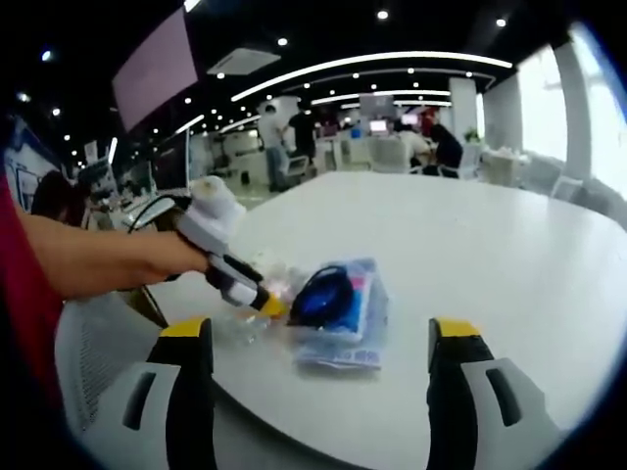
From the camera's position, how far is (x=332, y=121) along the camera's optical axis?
3324 millimetres

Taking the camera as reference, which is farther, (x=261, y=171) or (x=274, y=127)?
(x=261, y=171)

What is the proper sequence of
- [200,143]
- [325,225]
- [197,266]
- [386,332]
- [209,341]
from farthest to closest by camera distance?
[200,143]
[325,225]
[386,332]
[197,266]
[209,341]

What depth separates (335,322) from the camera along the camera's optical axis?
9.72 inches

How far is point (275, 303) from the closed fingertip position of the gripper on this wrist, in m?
0.152

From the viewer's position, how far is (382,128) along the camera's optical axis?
299.5cm

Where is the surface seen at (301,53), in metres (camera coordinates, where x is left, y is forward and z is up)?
(0.323, 2.991, 3.530)

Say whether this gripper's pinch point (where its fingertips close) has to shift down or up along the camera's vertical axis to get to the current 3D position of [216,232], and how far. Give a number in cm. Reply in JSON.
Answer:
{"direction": "up", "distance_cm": 5.4}

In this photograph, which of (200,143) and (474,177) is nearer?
(474,177)

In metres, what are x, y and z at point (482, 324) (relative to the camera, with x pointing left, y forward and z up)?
(-0.247, 0.215, -0.140)

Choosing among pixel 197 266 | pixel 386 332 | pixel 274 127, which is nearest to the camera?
pixel 197 266

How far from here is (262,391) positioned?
0.192 metres

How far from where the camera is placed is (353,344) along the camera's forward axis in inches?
9.05

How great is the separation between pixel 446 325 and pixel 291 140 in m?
3.455

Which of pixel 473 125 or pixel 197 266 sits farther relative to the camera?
pixel 473 125

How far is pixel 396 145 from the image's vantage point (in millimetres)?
2004

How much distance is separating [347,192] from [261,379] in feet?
2.503

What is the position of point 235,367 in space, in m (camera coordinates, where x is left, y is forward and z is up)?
(0.112, 0.223, -0.186)

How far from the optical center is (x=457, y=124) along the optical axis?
3.845 m

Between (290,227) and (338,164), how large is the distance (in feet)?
12.021

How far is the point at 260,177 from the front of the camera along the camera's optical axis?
15.190ft

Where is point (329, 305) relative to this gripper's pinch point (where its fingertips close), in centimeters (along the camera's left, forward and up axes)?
(-0.5, 13.5, -4.3)

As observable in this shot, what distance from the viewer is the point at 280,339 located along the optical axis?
0.268 m

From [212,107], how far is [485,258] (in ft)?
18.839

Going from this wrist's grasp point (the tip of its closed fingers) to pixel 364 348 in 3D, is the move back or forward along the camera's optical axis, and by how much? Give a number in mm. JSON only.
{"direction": "forward", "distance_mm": 95}

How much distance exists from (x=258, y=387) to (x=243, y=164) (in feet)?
16.938

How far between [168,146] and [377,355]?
3.176ft
